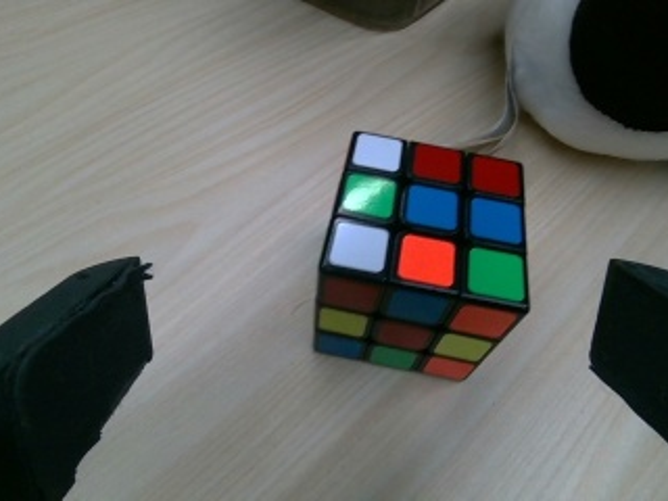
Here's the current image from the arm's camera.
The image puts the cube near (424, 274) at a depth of 12.1 centimeters.
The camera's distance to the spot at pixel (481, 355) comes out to 14.2 centimeters.
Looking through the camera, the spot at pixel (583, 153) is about 23.7 centimeters away.
